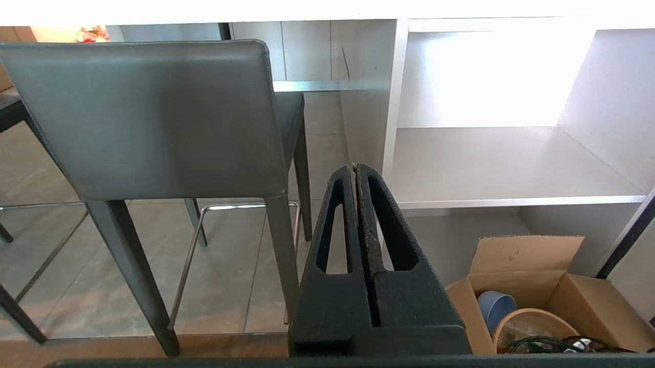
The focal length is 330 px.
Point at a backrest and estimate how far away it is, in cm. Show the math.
Location: (151, 110)
Opposite edges: (35, 122), (275, 119)
Size in pixels = sqrt((275 - 35)**2 + (122 - 119)**2) = 240 px
True size ~ 37.1 cm
Distance from the camera = focal length * true size / size in pixels = 330 * 37.1 / 240 = 51.0 cm
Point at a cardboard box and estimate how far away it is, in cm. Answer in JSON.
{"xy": [519, 265], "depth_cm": 80.0}
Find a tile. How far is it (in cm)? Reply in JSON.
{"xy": [324, 118], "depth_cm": 206.5}
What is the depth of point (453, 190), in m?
0.700
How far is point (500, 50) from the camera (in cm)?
82.4
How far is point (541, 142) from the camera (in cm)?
86.4
